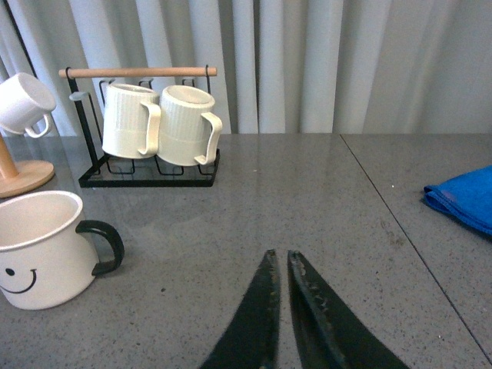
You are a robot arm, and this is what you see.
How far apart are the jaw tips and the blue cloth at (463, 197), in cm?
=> 43.7
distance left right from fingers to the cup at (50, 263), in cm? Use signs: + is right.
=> -18.6
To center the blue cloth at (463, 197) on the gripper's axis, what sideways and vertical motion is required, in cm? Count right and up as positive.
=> (29.4, -15.3)
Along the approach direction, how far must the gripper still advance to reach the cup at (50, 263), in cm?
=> 12.7
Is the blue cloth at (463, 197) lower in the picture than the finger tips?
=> no
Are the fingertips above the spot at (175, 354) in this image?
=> yes
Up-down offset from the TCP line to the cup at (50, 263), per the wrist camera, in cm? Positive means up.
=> -12.7
